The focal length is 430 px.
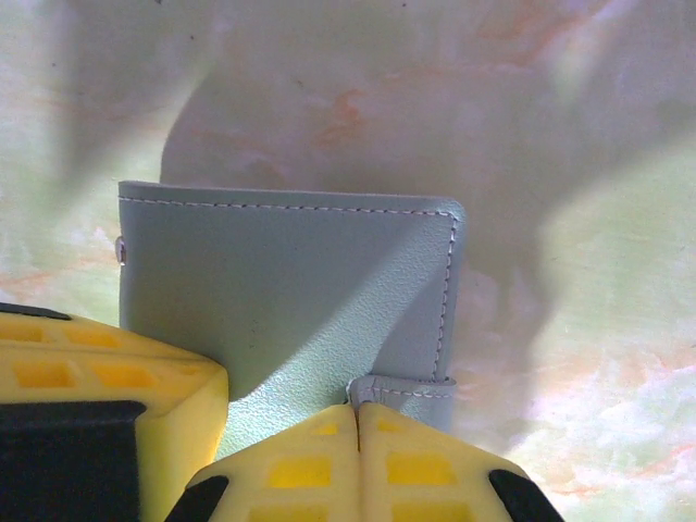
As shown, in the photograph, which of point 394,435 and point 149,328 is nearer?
point 394,435

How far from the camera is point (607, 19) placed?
3.89 inches

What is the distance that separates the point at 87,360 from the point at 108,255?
1.60 inches

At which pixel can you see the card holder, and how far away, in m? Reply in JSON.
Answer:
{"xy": [283, 283], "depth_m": 0.095}

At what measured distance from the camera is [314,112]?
102 millimetres

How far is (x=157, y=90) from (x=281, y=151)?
32 mm

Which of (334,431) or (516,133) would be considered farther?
(516,133)

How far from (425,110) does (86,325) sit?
0.301 ft

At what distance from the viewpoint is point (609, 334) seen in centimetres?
11.8

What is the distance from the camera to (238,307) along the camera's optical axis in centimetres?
9.6

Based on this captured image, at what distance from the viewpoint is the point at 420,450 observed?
0.070 meters

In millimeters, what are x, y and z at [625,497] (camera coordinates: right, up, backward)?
(86, -74, -131)

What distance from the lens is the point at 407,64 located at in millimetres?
100

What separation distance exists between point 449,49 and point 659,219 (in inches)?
2.79

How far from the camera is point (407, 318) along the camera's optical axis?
9.8 cm

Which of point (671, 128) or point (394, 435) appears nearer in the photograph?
point (394, 435)

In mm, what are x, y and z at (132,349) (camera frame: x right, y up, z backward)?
(-47, -19, -90)

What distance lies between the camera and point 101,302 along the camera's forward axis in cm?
11.1
